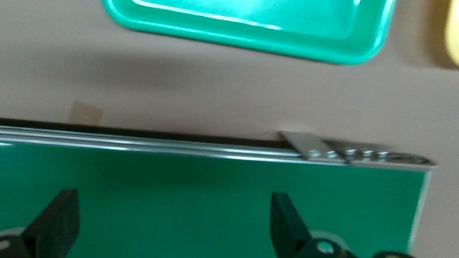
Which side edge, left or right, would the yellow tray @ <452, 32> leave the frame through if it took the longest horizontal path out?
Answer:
left
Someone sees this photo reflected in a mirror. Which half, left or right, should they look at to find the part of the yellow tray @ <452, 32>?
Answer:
left
